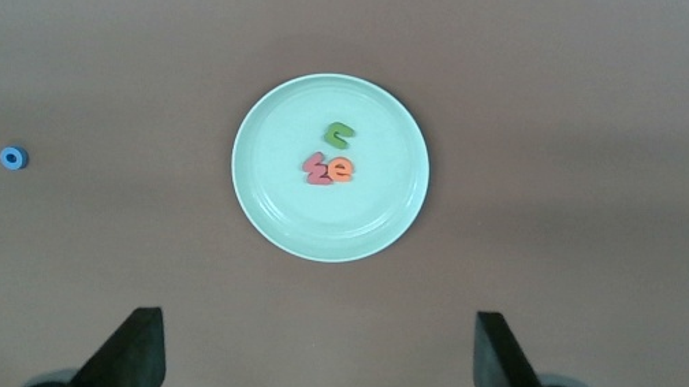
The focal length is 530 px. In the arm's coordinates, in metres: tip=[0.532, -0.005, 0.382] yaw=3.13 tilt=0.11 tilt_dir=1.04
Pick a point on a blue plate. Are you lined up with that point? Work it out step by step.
Blue plate: pixel (345, 220)
Where the gripper would land: (364, 110)
Offset right in the image ≈ -0.022 m
Offset up in the image ≈ -0.119 m
Image right, in the arm's axes = (cos(yaw), sin(yaw)) = (cos(3.13), sin(3.13)) = (-1.000, 0.012)
Image up, in the arm's axes = (-sin(yaw), cos(yaw)) = (-0.012, -1.000)
Move = offset right * image right + offset up * image up = -0.022 * (-1.000, 0.012) + (-0.119) * (-0.012, -1.000) = (0.023, 0.119) m
Target = tip + move = (0.532, -0.005) + (0.023, 0.119) = (0.555, 0.114) m
Length of the move = sqrt(0.023^2 + 0.119^2) = 0.121 m
Lined up (within 0.02 m)? 0.121 >= 0.02, so no
